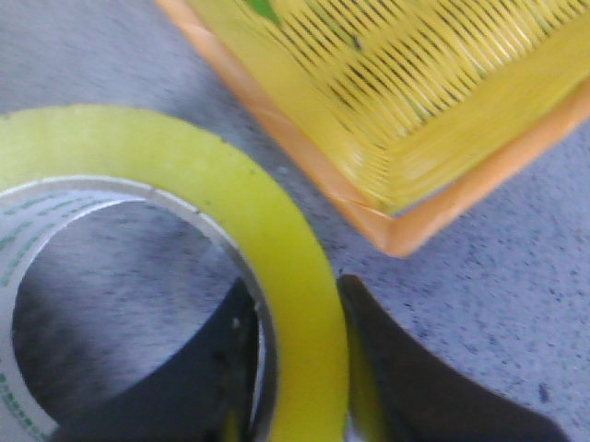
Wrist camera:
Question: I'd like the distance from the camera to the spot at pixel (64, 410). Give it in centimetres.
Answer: 24 cm

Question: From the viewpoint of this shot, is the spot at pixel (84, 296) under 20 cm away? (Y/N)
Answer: N

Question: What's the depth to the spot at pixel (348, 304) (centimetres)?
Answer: 10 cm

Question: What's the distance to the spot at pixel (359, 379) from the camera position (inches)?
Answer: 3 in

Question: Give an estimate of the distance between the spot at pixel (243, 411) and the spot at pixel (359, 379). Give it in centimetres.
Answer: 2 cm

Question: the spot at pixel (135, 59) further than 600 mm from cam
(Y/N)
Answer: N

